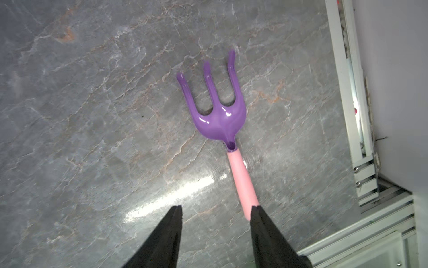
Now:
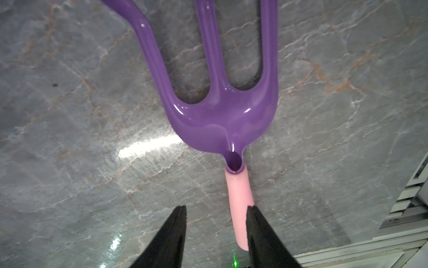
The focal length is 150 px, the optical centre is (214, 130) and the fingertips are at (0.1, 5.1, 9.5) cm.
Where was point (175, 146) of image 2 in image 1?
[197, 144]
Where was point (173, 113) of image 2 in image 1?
[196, 122]
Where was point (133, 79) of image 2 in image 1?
[177, 109]
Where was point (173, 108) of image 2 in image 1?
[196, 117]
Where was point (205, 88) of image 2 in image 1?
[211, 109]
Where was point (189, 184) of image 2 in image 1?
[207, 172]
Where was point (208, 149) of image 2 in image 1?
[216, 138]
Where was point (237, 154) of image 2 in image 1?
[232, 142]
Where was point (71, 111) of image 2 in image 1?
[146, 129]
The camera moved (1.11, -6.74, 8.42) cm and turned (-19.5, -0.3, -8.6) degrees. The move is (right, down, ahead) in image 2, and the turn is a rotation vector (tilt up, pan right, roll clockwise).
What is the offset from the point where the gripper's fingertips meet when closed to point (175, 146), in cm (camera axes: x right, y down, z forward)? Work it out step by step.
Same point in image 1: (197, 144)
Lens distortion: small
With the camera's turn undone = (197, 144) rotated by (19.5, 0.3, 8.6) degrees = (199, 90)
Shift in y = 90 - 146 = -56 px
Pixels from centre = 90 - 130 = -40 px
Depth = (focal length * move down - pixels from centre * move ahead) / shift = (150 * (-6.74) - (-40) * 8.42) / (-56) = (-1011 - (-336.8)) / (-56) = -674.2 / (-56) = 12.0 cm
Right of the camera = (x - centre x) * depth / focal length = (175 - 214) * 12.0 / 150 = -3.1 cm
Down from the camera = (y - centre y) * depth / focal length = (146 - 130) * 12.0 / 150 = 1.3 cm
Offset = (right, down, depth) - fingertips = (-3.1, 1.3, 12.0) - (0.1, 5.1, 9.5) = (-3.2, -3.8, 2.5) cm
Between the fingers? no
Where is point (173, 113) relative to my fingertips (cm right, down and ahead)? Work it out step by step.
Same point in image 1: (196, 122)
Lens distortion: small
With the camera's turn undone = (196, 122) rotated by (19.5, 0.3, 8.6) degrees = (201, 65)
Shift in y = 65 - 113 = -48 px
Pixels from centre = 65 - 130 = -65 px
Depth = (focal length * move down - pixels from centre * move ahead) / shift = (150 * (-6.74) - (-65) * 8.42) / (-48) = (-1011 - (-547.3)) / (-48) = -463.7 / (-48) = 9.7 cm
Right of the camera = (x - centre x) * depth / focal length = (173 - 214) * 9.7 / 150 = -2.7 cm
Down from the camera = (y - centre y) * depth / focal length = (113 - 130) * 9.7 / 150 = -1.1 cm
Offset = (right, down, depth) - fingertips = (-2.7, -1.1, 9.7) - (0.1, 5.1, 9.5) = (-2.8, -6.2, 0.2) cm
Between the fingers? no
